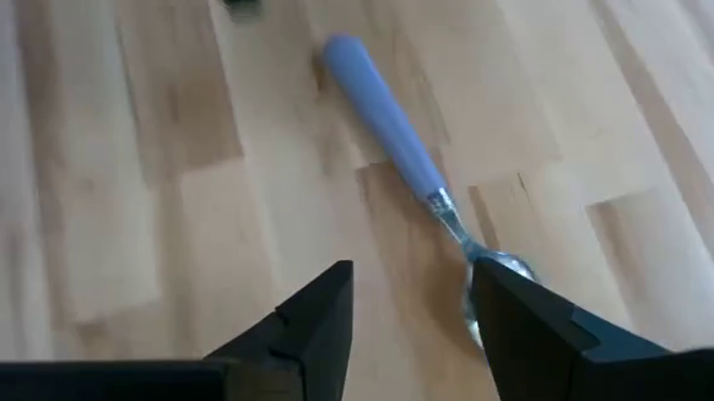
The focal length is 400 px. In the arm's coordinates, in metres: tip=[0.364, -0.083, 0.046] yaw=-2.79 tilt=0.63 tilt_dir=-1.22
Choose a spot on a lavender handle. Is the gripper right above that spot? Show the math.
Lavender handle: at (346, 55)
Spot straight below the gripper: (402, 290)
Gap right in the image ≈ -0.025 m
Gap up in the image ≈ 0.104 m
Image right, in the arm's axes = (cos(yaw), sin(yaw)) = (cos(-2.79), sin(-2.79)) = (-0.939, -0.344)
Image up, in the arm's axes = (-sin(yaw), cos(yaw)) = (0.344, -0.939)
Move = gap right × image right + gap up × image up = -0.025 × (-0.939, -0.344) + 0.104 × (0.344, -0.939) = (0.059, -0.089) m
Target = tip + move = (0.364, -0.083) + (0.059, -0.089) = (0.423, -0.172) m
Length of the move = √(0.059² + (-0.089)²) = 0.107 m
Lined up (within 0.02 m)? 0.107 ≥ 0.02, so no
